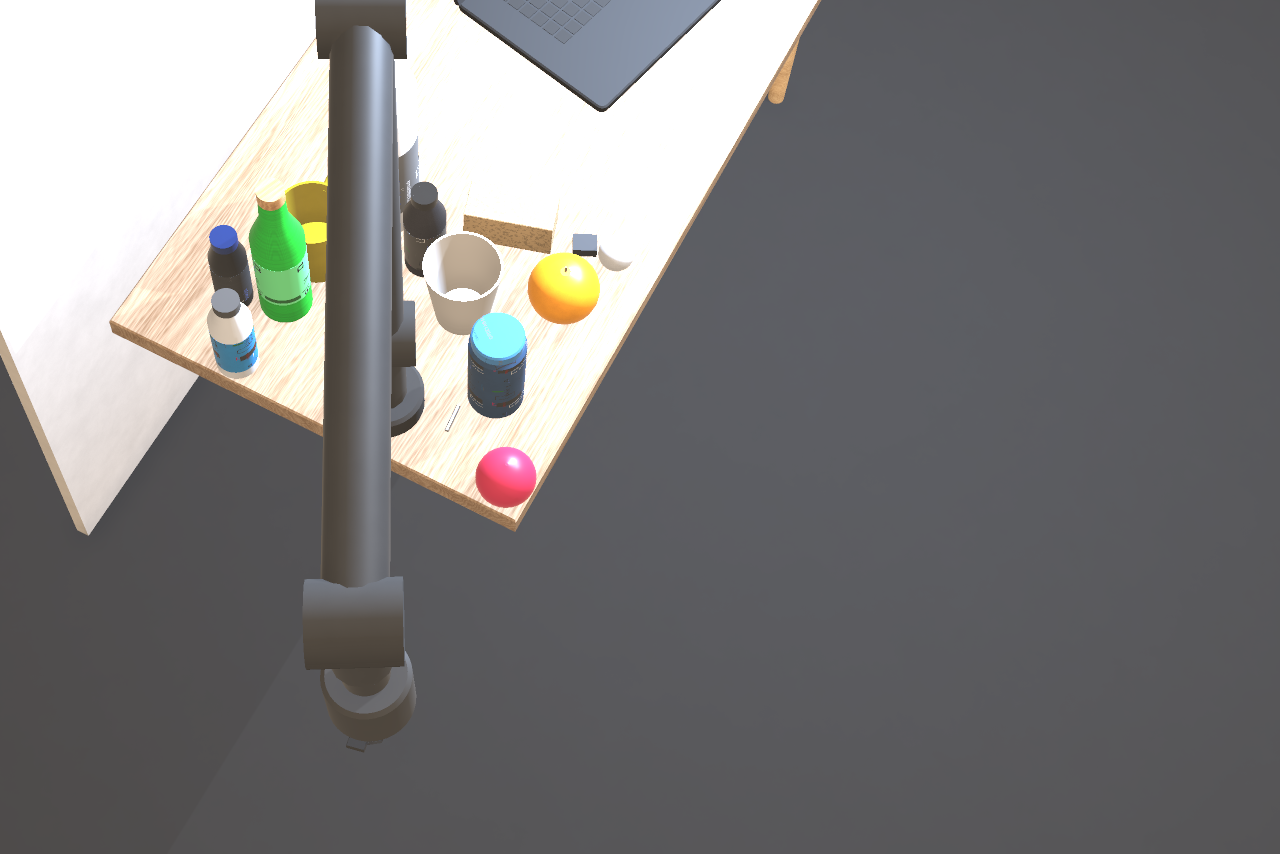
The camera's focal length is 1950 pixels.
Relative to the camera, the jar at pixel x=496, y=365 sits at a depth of 208cm.
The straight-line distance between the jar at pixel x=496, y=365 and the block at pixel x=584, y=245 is 27cm.
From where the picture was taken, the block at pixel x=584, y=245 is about 229cm away.
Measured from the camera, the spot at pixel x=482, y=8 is 242cm away.
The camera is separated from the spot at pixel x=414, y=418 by 216cm.
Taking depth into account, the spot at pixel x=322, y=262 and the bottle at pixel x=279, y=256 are 12cm apart.
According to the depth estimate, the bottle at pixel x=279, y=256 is 209cm from the camera.
